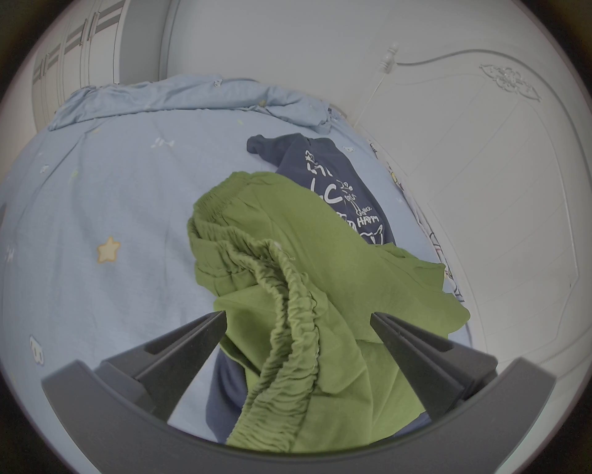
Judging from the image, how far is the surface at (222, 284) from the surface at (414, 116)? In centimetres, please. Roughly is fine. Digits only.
77
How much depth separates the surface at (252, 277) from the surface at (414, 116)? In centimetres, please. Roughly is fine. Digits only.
30
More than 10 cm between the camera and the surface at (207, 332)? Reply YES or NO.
NO
